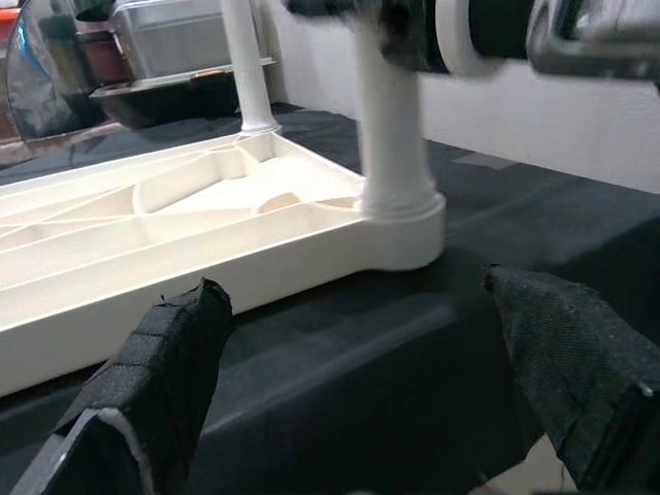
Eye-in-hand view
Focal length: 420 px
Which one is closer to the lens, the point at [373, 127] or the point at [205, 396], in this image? the point at [205, 396]
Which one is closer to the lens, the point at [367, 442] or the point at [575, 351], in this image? the point at [575, 351]
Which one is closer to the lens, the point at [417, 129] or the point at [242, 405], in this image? the point at [242, 405]
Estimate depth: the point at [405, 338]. around 0.207 meters
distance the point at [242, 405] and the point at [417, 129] around 0.171 meters
